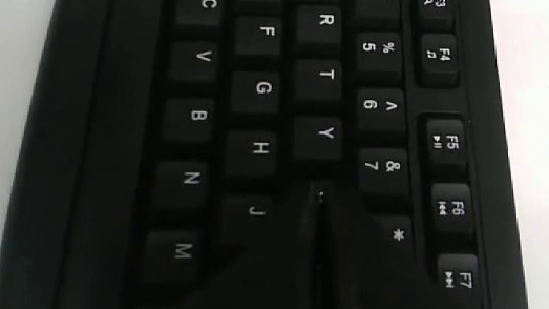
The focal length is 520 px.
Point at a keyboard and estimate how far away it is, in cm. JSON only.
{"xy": [265, 29], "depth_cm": 16.3}
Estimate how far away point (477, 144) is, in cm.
15.4
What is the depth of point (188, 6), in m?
0.164
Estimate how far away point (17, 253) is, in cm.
14.0
